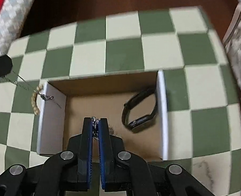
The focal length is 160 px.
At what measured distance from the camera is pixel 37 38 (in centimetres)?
37.7

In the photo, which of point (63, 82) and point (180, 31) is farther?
point (180, 31)

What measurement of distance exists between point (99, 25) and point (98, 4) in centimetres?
78.5

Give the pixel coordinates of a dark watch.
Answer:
[140,113]

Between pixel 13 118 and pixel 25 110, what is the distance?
0.04 m

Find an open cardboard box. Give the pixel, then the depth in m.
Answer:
(75, 86), 0.262 m

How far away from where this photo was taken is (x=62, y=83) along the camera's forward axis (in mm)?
251

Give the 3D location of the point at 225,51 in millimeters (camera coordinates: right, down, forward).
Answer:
(471, -186, 595)

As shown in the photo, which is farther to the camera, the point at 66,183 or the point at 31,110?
the point at 31,110

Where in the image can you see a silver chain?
[95, 126]

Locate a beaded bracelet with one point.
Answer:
(34, 102)

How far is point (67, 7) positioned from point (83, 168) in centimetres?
123.6

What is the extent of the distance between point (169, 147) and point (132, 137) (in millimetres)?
64

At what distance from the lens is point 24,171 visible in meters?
0.06

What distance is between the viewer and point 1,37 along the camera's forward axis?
0.42 meters

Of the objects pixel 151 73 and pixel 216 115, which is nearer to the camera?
pixel 151 73

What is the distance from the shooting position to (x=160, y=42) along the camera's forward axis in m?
0.31

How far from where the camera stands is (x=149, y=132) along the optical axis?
263 millimetres

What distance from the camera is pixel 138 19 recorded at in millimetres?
336

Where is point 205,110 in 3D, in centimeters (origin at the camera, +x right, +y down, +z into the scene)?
(14.8, 2.5, 25.7)

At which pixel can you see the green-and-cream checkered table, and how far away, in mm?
(123, 43), 323 mm

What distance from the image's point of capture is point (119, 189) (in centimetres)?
7.2
